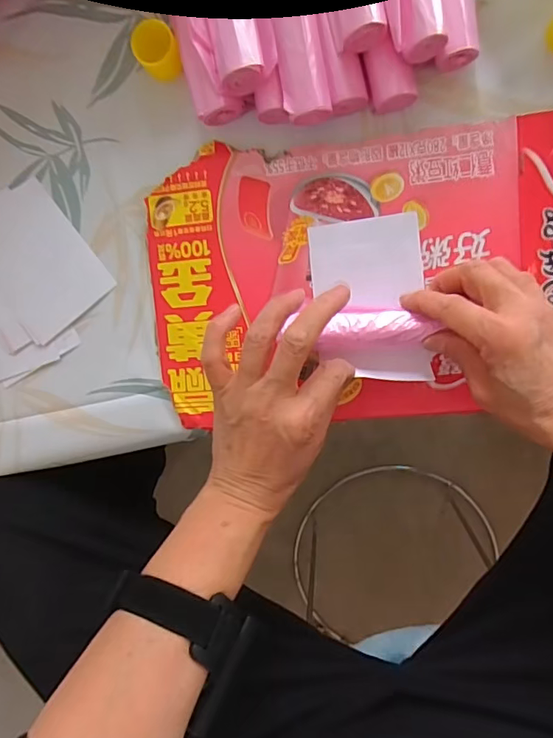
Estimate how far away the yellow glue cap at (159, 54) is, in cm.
36.6
